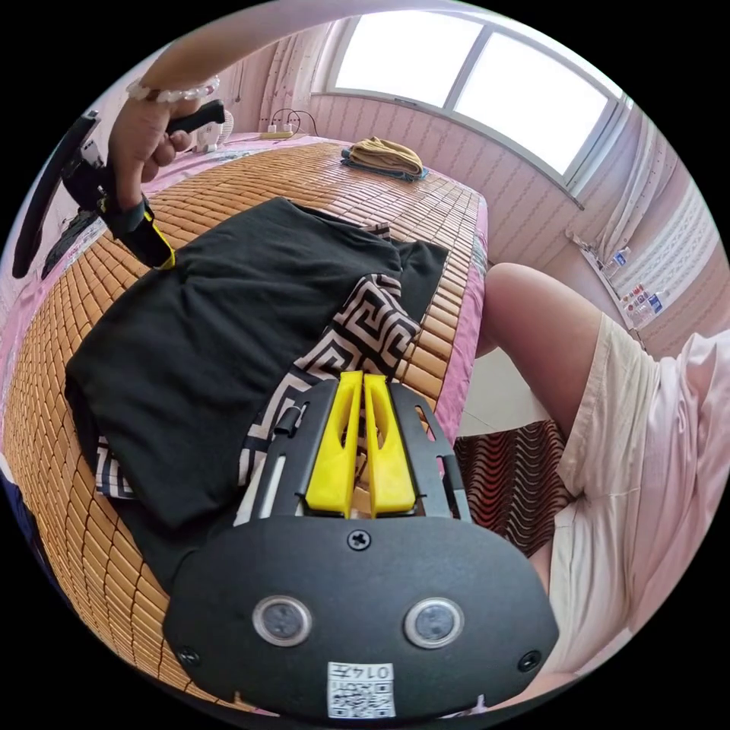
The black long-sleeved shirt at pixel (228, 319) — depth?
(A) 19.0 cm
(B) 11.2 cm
A
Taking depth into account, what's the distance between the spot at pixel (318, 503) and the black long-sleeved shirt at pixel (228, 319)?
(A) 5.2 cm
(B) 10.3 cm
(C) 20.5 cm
C
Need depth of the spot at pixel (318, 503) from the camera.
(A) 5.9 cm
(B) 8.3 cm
A
